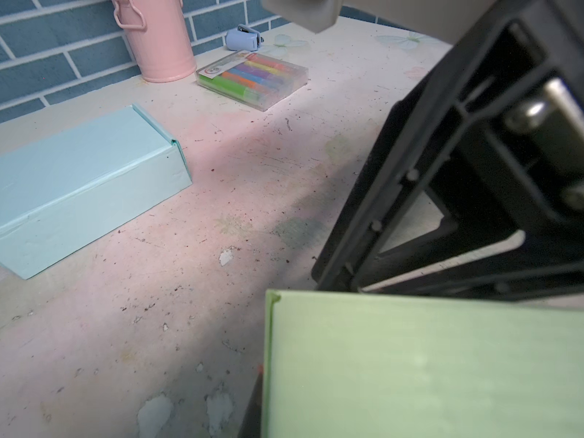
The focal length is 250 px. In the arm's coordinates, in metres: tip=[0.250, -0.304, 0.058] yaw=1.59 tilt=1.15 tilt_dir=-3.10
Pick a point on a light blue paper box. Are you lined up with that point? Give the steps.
Light blue paper box: at (56, 193)
Going straight down, the gripper lands at: (277, 404)
Gap right in the picture ~ -0.164 m
Gap up in the picture ~ 0.123 m
Picture right, in the arm's axes = (cos(yaw), sin(yaw)) = (cos(1.59), sin(1.59)) = (-0.019, 1.000)
Picture up, in the arm's axes = (-sin(yaw), cos(yaw)) = (-1.000, -0.019)
Move = gap right * picture right + gap up * picture up = -0.164 * (-0.019, 1.000) + 0.123 * (-1.000, -0.019) = (-0.120, -0.166) m
Goal = tip + move = (0.250, -0.304) + (-0.120, -0.166) = (0.130, -0.470) m
Length of the move = sqrt((-0.120)**2 + (-0.166)**2) = 0.205 m
Lined up (within 0.02 m)? 0.205 >= 0.02, so no
